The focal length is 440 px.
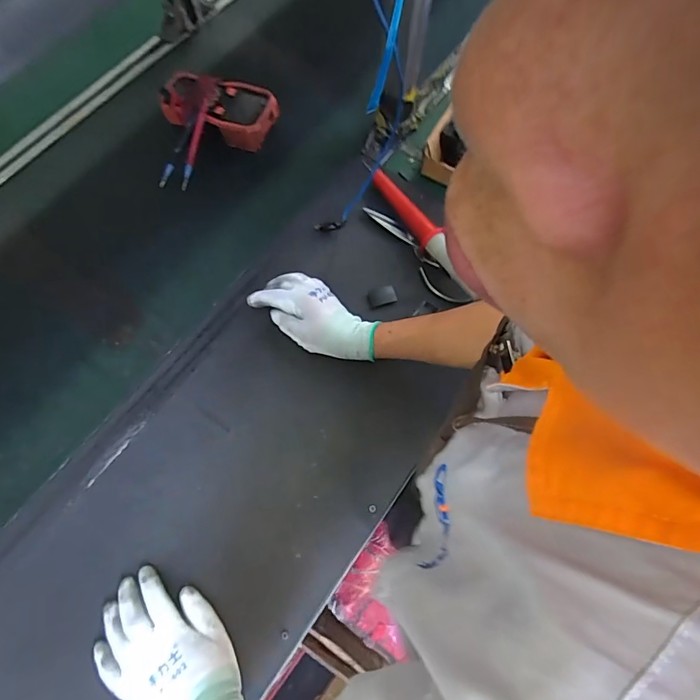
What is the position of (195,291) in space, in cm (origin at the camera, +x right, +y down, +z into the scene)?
(-21.9, -8.2, 61.9)

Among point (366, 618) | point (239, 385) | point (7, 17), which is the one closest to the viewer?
point (7, 17)

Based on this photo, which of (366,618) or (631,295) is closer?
(631,295)

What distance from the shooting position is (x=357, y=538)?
51.8 cm

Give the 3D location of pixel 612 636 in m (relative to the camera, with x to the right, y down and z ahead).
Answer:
(0.070, 0.076, 0.117)

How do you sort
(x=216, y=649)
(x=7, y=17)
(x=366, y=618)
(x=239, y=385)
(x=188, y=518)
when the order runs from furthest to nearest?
(x=366, y=618), (x=239, y=385), (x=188, y=518), (x=216, y=649), (x=7, y=17)

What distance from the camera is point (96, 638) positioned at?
47.7cm

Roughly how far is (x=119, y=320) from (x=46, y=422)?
15.9cm

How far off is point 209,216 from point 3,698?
628 millimetres

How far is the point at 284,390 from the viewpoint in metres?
0.583

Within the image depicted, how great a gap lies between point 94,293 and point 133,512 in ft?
1.041

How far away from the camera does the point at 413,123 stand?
0.700m

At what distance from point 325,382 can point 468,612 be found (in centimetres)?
44.0

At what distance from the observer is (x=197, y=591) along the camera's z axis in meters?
0.483

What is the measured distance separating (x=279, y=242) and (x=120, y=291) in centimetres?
24.1

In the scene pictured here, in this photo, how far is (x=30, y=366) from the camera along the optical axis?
1.908ft

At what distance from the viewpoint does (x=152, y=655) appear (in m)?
0.440

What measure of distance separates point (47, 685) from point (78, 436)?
26.2 centimetres

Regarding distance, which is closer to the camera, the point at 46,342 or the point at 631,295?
the point at 631,295

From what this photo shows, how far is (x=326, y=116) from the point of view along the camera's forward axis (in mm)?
740

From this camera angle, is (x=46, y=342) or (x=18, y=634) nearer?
(x=18, y=634)

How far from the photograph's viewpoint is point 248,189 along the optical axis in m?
0.687

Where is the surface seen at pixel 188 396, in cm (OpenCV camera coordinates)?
(-20.7, 5.9, 56.2)
